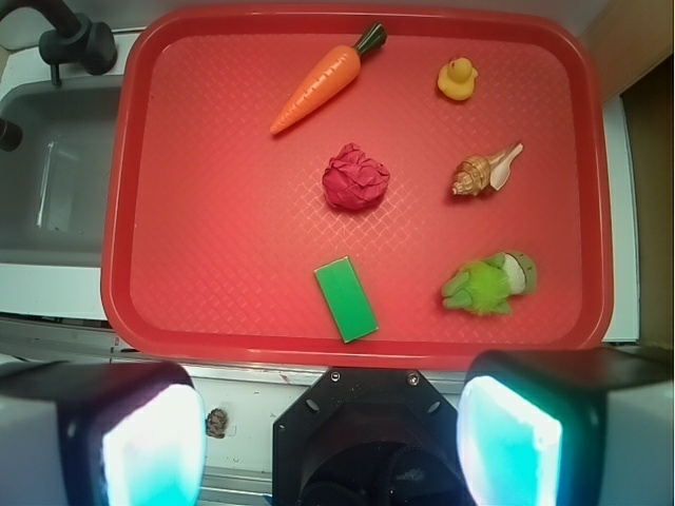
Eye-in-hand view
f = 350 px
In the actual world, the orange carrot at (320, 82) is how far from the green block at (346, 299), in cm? ~19.0cm
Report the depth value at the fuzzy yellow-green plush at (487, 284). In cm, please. ~26.1cm
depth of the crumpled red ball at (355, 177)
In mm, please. ~283mm
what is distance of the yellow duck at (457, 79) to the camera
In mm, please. ~302mm
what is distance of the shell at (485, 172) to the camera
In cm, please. ~28.3cm
